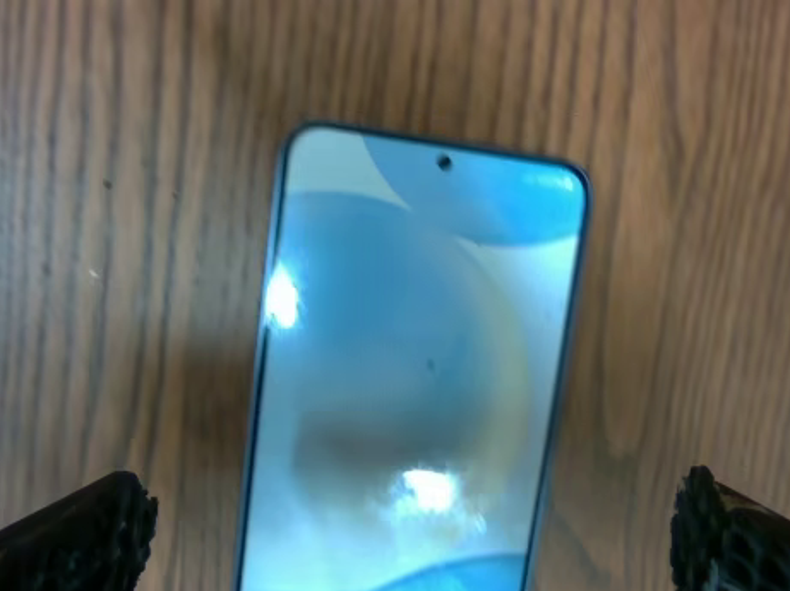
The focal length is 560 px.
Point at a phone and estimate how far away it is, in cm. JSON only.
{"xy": [410, 377], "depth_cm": 14.1}
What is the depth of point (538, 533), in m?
0.158
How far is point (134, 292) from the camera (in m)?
0.134
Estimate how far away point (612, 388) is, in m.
0.156
